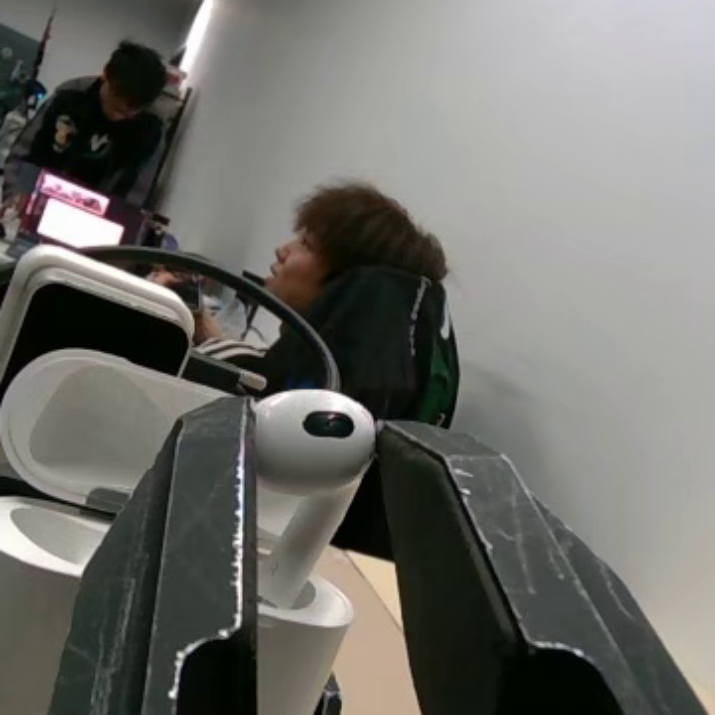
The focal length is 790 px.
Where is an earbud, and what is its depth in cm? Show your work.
Pixel: (316, 437)
Edge pixels: (314, 390), (314, 493)
Apparent span = 493 - 390 = 103 px
True span: about 1.4 cm
Distance = focal length * true span / apparent span = 790 * 1.4 / 103 = 10.7 cm
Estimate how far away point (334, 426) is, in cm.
10.1
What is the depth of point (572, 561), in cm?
6.7
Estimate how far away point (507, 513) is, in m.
0.072
